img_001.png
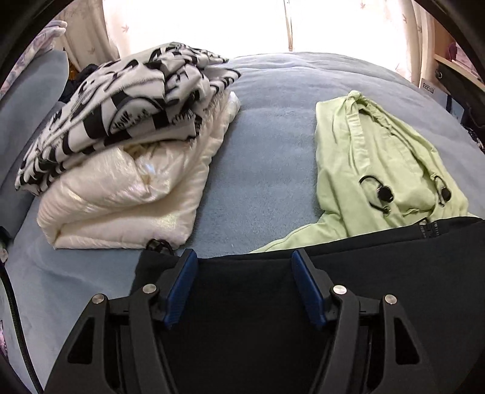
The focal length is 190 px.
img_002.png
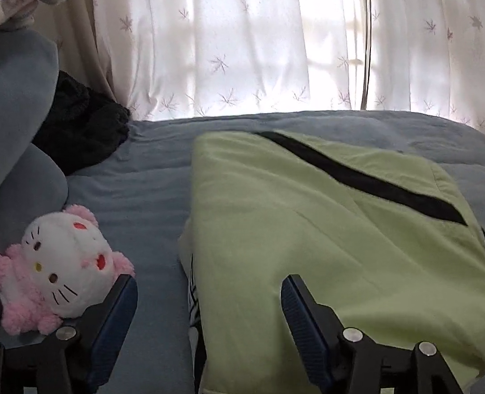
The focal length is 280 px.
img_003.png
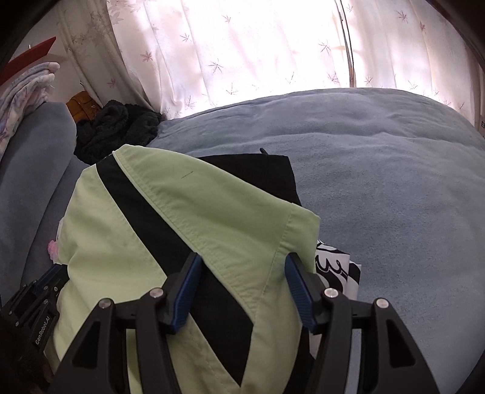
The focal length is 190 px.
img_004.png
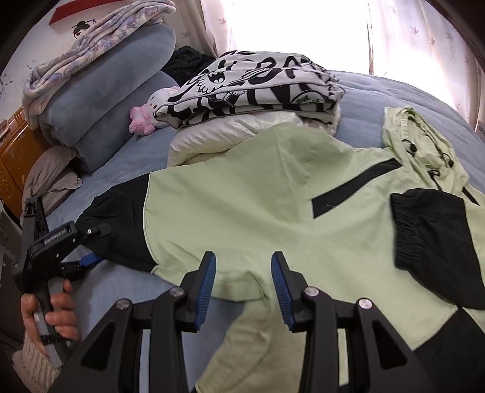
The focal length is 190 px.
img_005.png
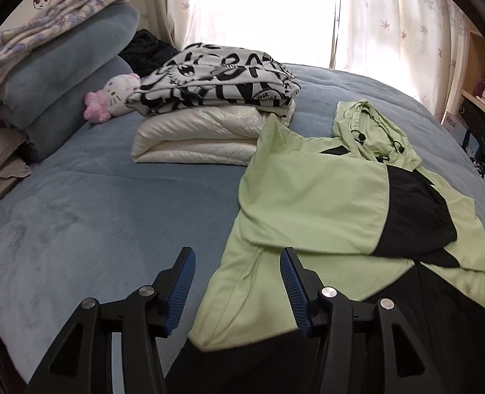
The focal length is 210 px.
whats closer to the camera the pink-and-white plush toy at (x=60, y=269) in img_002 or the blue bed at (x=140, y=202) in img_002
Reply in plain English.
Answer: The pink-and-white plush toy.
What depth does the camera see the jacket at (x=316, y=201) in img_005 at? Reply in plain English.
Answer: 27.1 centimetres or so.
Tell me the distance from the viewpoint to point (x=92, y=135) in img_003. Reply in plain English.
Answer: Roughly 59.1 centimetres from the viewpoint.
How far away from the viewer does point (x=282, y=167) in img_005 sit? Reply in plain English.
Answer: I'd say 31.5 centimetres.
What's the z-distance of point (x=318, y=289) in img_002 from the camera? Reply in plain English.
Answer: Roughly 16.6 centimetres.
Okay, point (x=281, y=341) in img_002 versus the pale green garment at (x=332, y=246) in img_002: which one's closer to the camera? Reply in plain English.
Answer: Point (x=281, y=341) in img_002.
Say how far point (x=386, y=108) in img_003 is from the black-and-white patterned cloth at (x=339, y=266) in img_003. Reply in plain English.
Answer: It comes to 57.9 centimetres.
